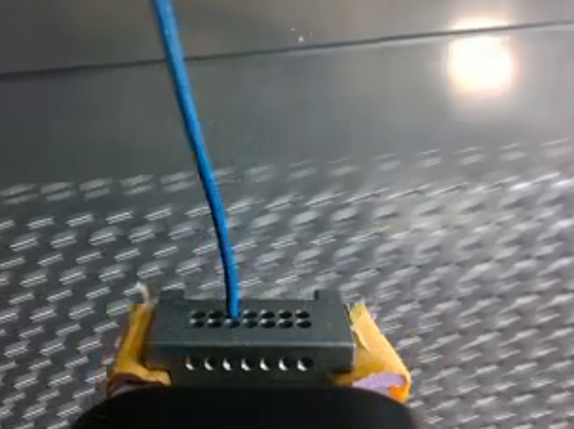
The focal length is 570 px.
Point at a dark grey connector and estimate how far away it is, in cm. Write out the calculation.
Pixel: (251, 329)
Edges: (147, 337), (352, 337)
Size in the image = 352 - 147 = 205 px
True size: about 4.1 cm
Distance from the camera = focal length * true size / size in the image = 570 * 4.1 / 205 = 11.4 cm
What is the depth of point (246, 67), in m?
0.26
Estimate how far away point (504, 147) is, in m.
0.27
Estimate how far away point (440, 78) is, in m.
0.26
